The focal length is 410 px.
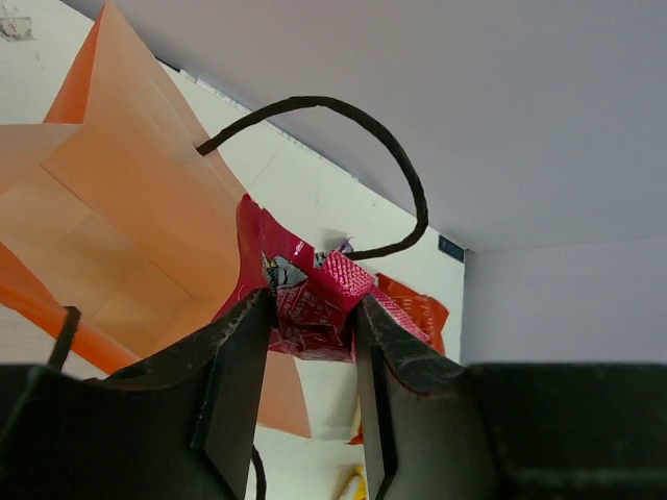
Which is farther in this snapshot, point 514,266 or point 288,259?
point 514,266

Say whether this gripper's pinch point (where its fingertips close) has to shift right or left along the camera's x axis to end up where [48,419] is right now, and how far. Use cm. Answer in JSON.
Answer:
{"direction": "left", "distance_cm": 2.1}

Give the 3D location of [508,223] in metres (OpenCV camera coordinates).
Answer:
(0.345, -0.058, 0.770)

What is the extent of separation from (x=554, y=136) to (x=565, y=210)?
225 mm

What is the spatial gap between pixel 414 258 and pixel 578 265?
13.04 inches

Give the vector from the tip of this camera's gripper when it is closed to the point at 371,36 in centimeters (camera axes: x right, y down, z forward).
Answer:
(5.1, -23.1, 25.2)

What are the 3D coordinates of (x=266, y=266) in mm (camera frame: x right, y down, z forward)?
(-20, 4, 140)

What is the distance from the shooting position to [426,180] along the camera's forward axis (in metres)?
0.660

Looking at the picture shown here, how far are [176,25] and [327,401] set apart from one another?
0.504 m

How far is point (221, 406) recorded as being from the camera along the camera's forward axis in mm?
85

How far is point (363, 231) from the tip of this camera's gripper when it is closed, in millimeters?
533

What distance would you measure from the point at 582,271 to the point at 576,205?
0.626 feet

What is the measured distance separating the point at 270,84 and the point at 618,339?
721mm

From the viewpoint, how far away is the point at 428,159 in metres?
0.601

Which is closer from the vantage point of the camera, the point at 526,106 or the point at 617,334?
the point at 526,106

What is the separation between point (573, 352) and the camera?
2.492 ft

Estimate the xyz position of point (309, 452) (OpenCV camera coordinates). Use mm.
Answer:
(-23, 269, 552)

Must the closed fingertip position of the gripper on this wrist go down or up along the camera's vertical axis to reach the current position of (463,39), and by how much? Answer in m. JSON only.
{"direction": "up", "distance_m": 0.222}

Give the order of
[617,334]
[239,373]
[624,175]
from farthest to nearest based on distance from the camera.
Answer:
[617,334]
[624,175]
[239,373]

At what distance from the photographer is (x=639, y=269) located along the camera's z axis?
0.724 m

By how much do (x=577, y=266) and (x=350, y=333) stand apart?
0.819 metres

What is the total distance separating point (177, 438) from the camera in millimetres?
61

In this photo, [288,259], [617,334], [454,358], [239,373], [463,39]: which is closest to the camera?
[239,373]

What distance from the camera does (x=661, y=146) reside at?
1.608ft

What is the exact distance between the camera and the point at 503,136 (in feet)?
1.712

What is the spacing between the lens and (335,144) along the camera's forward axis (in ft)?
1.964

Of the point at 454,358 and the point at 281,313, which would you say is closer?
the point at 281,313
